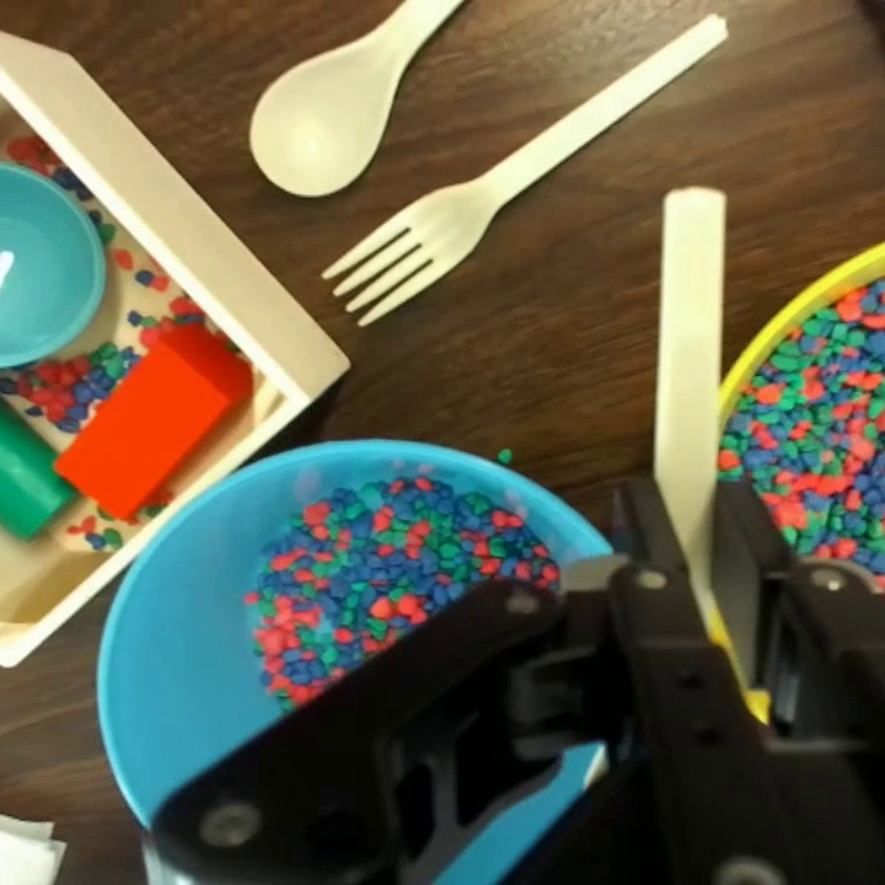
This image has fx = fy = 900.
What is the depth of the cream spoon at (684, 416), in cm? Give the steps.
Real size ≈ 1.2 cm
Endpoints: (655, 417), (719, 416)
Size in the image = sqrt((719 - 655)^2 + (417 - 416)^2) = 64 px
Depth = focal length * real size / size in the image = 900 * 1.2 / 64 = 16.9 cm
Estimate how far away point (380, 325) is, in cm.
31.2
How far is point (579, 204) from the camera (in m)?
0.302
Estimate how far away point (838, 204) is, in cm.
30.2
